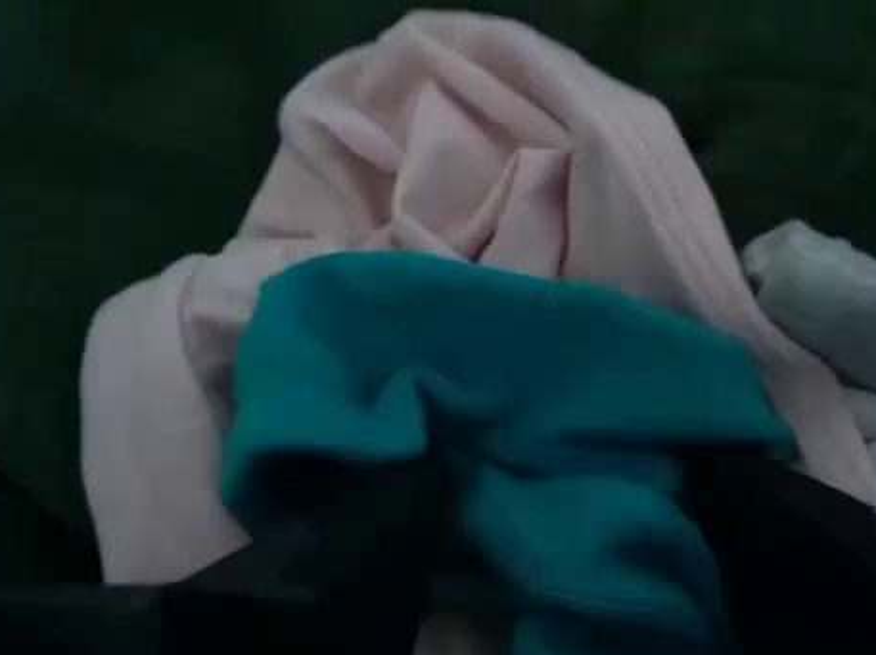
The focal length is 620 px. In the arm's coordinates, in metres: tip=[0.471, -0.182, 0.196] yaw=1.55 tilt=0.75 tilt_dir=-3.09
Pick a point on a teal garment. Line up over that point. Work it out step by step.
Teal garment: at (470, 481)
Where the gripper would land: (561, 452)
Error right in the picture ~ -0.015 m
Error up in the picture ~ -0.006 m
Picture right, in the arm's axes = (cos(yaw), sin(yaw)) = (cos(1.55), sin(1.55)) = (0.021, 1.000)
Picture up, in the arm's axes = (-sin(yaw), cos(yaw)) = (-1.000, 0.021)
Move = error right * picture right + error up * picture up = -0.015 * (0.021, 1.000) + (-0.006) * (-1.000, 0.021) = (0.006, -0.015) m
Target = tip + move = (0.471, -0.182) + (0.006, -0.015) = (0.477, -0.197) m
Distance to move = sqrt(0.006**2 + (-0.015)**2) = 0.016 m
Lined up before the move (within 0.02 m)? 0.016 < 0.02, so yes
